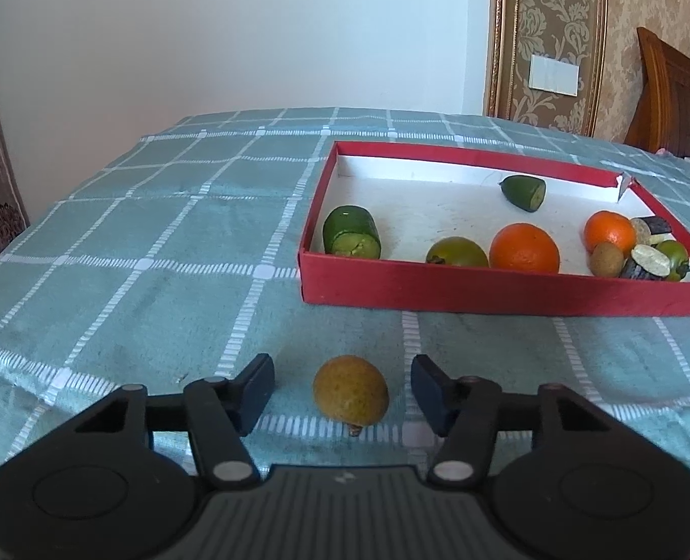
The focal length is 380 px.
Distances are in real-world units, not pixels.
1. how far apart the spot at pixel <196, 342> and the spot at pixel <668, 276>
They're about 11.3 inches apart.
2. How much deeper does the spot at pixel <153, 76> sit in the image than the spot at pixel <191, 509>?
Close to 23.9 inches.
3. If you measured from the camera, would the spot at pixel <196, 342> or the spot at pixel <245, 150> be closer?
It's the spot at pixel <196, 342>.
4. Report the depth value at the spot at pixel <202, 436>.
The spot at pixel <202, 436> sits about 2.8 inches away.
